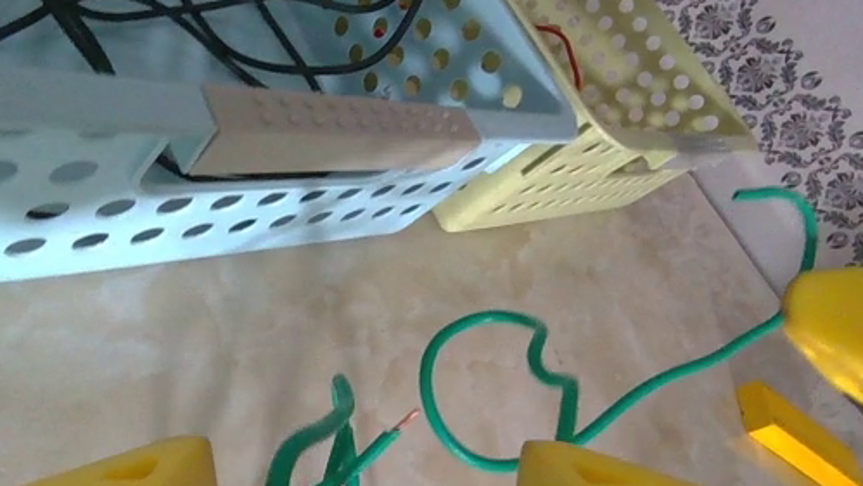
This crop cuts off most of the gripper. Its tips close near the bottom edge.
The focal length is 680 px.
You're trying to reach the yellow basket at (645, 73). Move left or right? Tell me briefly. Right.
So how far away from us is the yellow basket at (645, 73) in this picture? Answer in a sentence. It's about 40.9 cm away.
